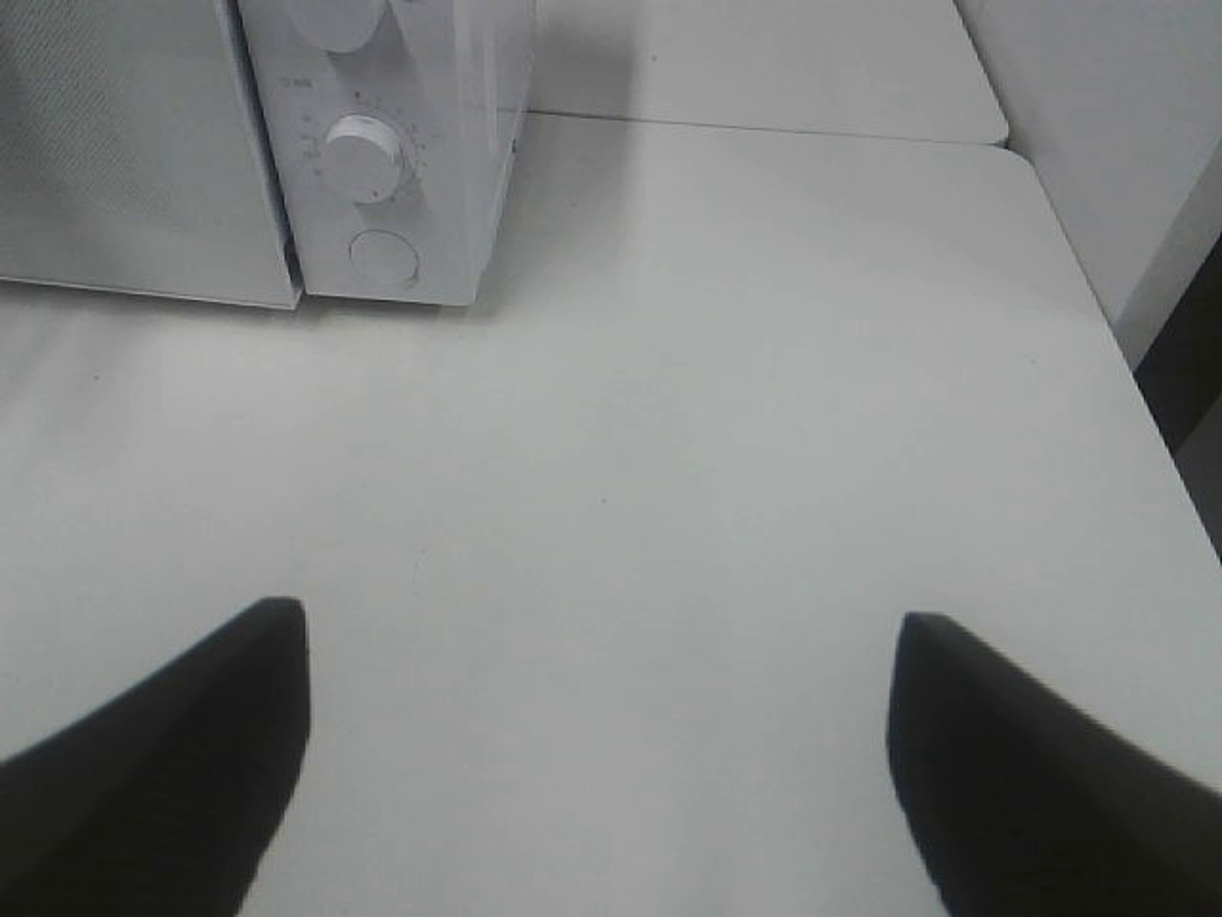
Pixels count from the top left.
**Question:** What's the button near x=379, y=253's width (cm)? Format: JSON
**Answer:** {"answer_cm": 3.6}

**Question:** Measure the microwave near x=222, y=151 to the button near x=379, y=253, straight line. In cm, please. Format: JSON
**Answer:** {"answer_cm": 8.5}

